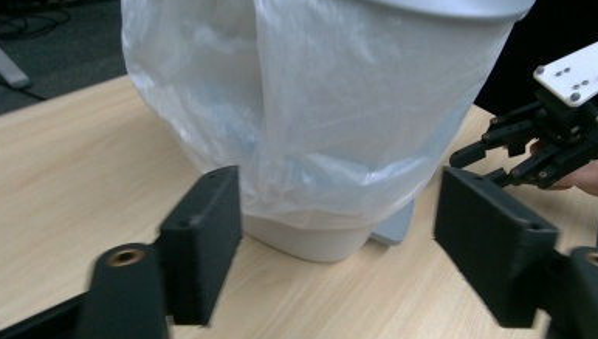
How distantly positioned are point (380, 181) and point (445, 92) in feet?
0.21

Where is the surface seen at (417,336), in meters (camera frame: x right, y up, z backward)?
(0.103, -0.145, -0.288)

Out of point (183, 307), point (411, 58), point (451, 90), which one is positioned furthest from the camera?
point (451, 90)

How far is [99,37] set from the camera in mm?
1797

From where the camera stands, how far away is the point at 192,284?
7.1 centimetres

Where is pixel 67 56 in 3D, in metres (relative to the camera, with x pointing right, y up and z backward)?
(-1.120, 0.548, -1.650)

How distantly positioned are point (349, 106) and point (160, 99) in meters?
0.12

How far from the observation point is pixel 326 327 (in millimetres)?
282

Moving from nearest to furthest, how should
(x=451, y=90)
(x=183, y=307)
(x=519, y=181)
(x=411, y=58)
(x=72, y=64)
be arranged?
(x=183, y=307), (x=411, y=58), (x=451, y=90), (x=519, y=181), (x=72, y=64)

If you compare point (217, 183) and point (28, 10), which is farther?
point (28, 10)

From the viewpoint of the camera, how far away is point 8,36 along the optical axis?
1.69 metres

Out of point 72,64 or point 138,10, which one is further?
point 72,64

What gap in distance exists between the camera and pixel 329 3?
0.470 feet

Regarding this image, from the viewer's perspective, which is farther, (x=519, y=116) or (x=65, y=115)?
(x=65, y=115)

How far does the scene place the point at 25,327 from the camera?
0.198ft

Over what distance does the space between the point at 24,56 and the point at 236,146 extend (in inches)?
76.29

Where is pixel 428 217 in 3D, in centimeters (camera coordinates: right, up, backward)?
(14.8, -5.5, -38.0)

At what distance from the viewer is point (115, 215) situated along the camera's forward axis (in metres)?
0.32

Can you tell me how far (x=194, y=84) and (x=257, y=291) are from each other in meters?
0.18

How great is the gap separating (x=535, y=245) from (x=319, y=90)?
116mm

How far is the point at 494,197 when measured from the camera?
3.06 inches

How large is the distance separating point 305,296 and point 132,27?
243 mm

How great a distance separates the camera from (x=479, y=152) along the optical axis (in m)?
0.38
